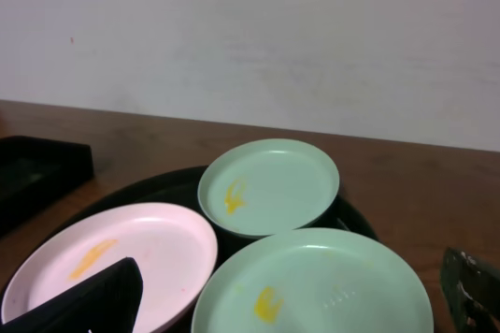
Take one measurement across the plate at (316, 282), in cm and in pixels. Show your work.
Actual size ~ 18.9 cm
Opposite edges: (207, 282), (421, 282)
Size in the image = 421 - 207 = 214 px
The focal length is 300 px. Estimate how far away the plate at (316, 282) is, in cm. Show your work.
Distance from the camera = focal length * actual size / size in the image = 300 * 18.9 / 214 = 26.5 cm
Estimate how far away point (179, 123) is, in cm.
67.2
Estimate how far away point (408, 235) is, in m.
0.36
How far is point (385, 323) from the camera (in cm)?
24.7
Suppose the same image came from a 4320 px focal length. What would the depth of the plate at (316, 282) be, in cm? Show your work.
Distance from the camera = focal length * actual size / size in the image = 4320 * 18.9 / 214 = 381.5 cm
